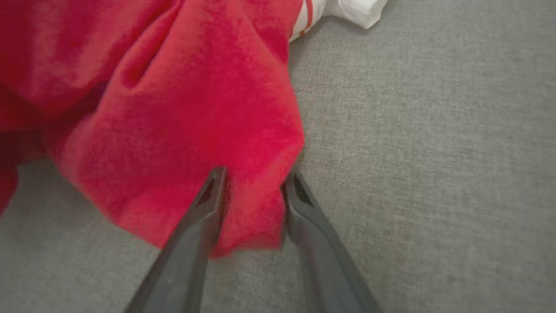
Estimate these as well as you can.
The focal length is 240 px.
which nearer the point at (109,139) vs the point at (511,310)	the point at (511,310)
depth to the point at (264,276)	3.5 inches
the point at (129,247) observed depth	4.2 inches
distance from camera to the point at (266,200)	3.7 inches
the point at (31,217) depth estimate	5.1 inches
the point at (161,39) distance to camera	3.7 inches
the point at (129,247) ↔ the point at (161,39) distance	3.7 inches
